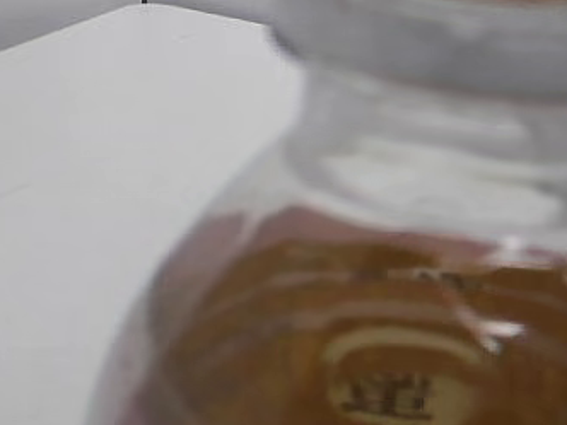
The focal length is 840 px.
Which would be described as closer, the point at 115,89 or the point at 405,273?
the point at 405,273

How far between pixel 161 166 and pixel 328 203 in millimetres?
100

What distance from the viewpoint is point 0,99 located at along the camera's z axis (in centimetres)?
53.7

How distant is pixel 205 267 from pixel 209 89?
0.719ft

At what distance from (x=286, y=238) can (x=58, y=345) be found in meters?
0.11

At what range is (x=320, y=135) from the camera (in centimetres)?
50.3

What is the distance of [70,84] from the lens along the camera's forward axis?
56.5 cm

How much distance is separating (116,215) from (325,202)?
10.2 cm

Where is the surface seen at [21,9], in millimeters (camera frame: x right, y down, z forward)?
(-193, -152, 653)

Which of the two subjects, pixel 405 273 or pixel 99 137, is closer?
pixel 405 273

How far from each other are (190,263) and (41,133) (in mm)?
163

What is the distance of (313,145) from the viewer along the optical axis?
0.49 metres

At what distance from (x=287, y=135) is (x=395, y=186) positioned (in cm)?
8.6

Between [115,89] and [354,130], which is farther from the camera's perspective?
[115,89]

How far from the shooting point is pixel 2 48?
655 mm

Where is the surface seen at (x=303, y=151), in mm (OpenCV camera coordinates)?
(11, -36, 486)

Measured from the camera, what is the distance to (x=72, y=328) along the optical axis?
0.34m

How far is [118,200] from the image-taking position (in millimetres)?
433

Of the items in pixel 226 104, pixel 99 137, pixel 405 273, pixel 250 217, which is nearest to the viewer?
pixel 405 273

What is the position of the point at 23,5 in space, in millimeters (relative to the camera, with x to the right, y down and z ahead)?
(-192, -155, 653)

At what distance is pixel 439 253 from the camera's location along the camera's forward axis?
1.276 feet

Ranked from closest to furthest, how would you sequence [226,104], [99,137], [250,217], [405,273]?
[405,273] < [250,217] < [99,137] < [226,104]

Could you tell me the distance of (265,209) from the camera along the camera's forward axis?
16.63 inches
